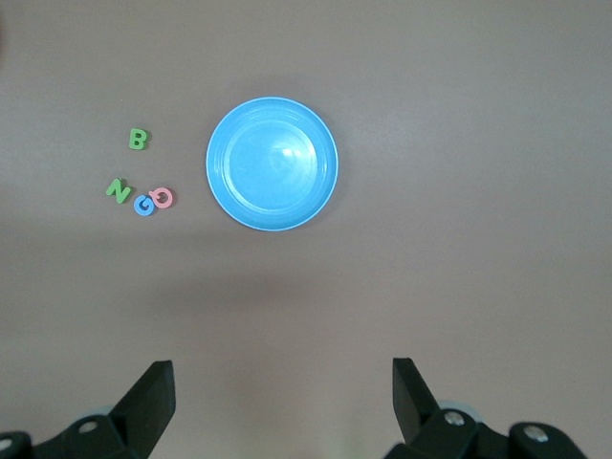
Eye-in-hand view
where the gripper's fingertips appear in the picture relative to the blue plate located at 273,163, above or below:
below
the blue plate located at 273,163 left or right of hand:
left
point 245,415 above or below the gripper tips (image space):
below
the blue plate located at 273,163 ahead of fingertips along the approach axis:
425 millimeters
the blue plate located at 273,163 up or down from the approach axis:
up
